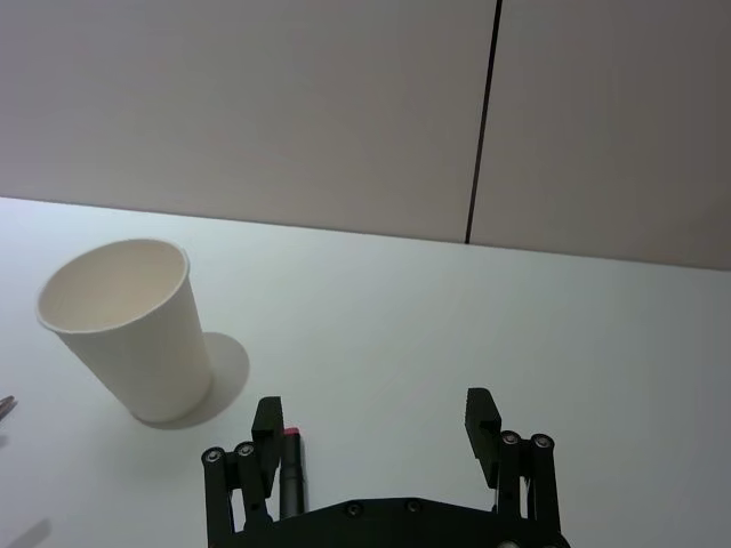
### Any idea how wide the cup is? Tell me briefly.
Best guess: 83 millimeters.

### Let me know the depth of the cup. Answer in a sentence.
I'd say 316 millimeters.

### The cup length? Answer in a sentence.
It's about 125 millimeters long.

